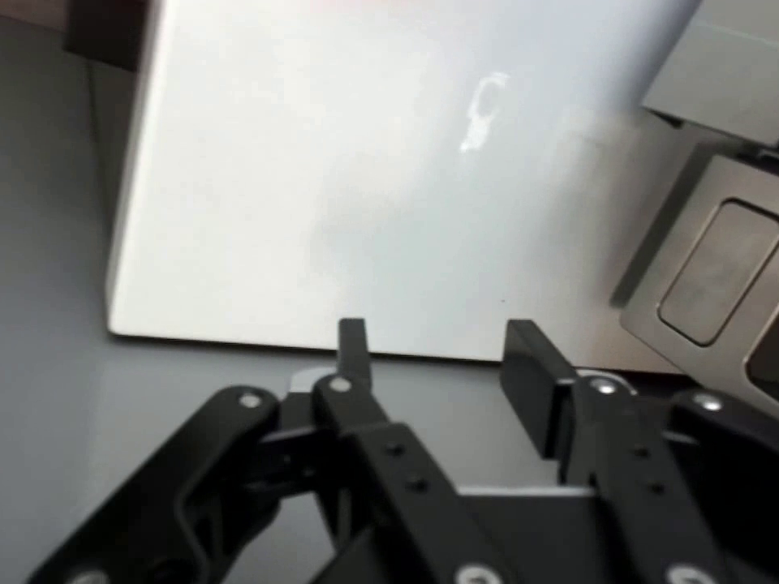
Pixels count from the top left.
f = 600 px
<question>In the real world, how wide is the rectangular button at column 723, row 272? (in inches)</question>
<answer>1.1</answer>
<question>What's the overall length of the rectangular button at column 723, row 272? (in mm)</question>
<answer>64</answer>
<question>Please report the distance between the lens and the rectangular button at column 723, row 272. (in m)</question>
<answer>0.275</answer>
